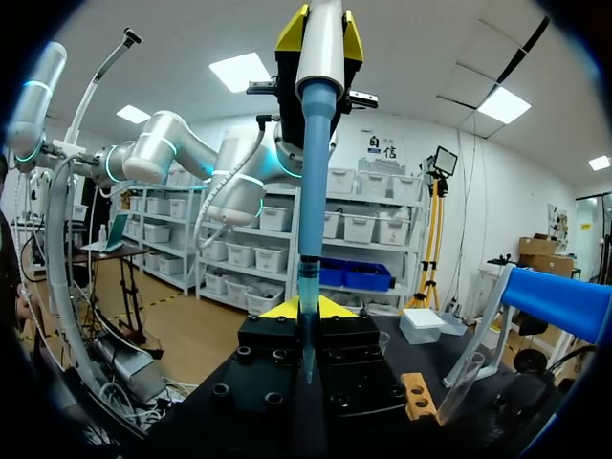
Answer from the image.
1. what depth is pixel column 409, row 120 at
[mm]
2218 millimeters
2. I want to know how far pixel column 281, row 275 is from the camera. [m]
1.898 meters
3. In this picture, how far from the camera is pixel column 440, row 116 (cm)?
195.8 centimeters
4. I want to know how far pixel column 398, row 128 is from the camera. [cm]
224.8 centimeters
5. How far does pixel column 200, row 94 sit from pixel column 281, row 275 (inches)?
102.3 inches
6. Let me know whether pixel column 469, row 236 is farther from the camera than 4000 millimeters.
no
